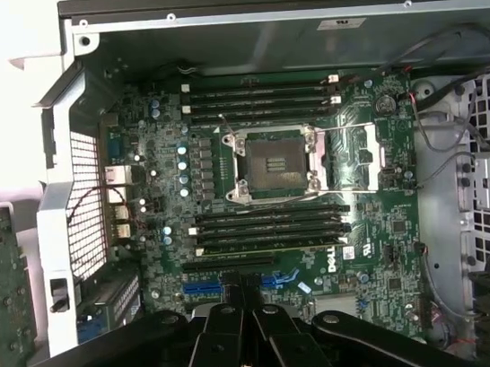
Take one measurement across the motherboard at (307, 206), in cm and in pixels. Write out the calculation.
Physical size ≈ 30.6 cm
Endpoints: (111, 215), (416, 201)
Size in pixels = √((416 − 111)² + (215 − 201)²) = 305 px
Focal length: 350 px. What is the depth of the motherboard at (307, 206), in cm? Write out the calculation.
Distance from the camera = focal length × physical size ÷ size in pixels = 350 × 30.6 ÷ 305 = 35.1 cm
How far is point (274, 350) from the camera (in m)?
0.085
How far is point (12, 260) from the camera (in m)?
0.324
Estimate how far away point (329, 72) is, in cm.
34.8
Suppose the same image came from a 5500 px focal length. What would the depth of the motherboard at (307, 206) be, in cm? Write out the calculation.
Distance from the camera = focal length × physical size ÷ size in pixels = 5500 × 30.6 ÷ 305 = 551.8 cm
